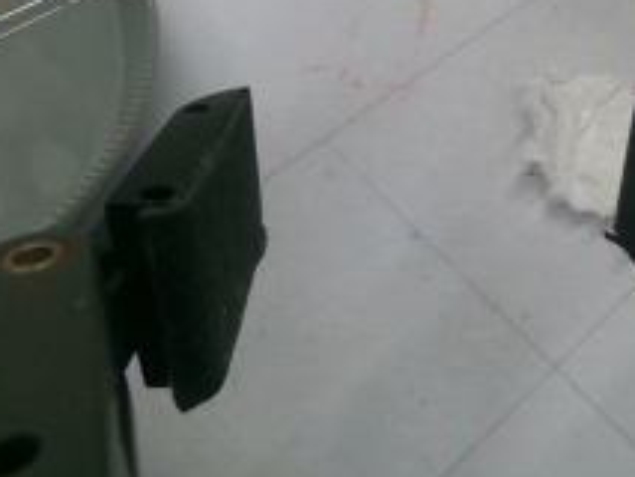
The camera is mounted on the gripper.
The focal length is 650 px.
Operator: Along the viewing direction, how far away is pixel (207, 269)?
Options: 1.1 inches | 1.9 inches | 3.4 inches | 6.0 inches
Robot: 3.4 inches
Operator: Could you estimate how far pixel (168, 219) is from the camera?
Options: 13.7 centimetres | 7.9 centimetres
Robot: 7.9 centimetres
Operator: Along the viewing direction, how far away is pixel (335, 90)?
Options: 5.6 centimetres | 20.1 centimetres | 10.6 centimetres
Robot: 20.1 centimetres
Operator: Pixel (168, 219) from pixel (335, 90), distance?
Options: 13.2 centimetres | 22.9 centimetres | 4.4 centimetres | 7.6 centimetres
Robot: 13.2 centimetres
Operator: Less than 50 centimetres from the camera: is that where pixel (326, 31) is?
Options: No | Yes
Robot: Yes
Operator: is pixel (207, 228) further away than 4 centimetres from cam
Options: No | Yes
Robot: Yes
